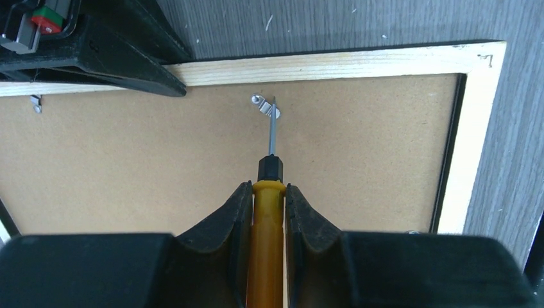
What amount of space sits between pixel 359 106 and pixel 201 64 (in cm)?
10.2

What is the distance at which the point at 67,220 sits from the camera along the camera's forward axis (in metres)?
0.275

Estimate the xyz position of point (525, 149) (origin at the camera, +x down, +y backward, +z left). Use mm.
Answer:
(-4, -172, -159)

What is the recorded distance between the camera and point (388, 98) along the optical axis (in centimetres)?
16.6

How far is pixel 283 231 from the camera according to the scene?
0.401ft

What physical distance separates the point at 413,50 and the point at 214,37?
0.121 metres

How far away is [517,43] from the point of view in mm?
151

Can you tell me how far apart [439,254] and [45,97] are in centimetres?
27.9

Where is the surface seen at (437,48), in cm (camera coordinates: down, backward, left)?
(-5.6, -14.2, -8.6)

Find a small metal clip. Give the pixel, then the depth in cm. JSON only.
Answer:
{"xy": [264, 105], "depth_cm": 18.3}

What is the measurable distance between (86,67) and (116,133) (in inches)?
4.57

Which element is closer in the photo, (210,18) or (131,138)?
(210,18)

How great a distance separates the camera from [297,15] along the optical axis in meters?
0.167

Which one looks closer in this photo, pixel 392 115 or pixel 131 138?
pixel 392 115

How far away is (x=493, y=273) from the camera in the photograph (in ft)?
0.102

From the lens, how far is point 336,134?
0.597ft

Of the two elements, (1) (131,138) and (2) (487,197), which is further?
(1) (131,138)

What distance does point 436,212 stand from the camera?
0.188m

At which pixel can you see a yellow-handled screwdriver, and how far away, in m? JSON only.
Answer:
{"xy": [269, 212], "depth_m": 0.126}
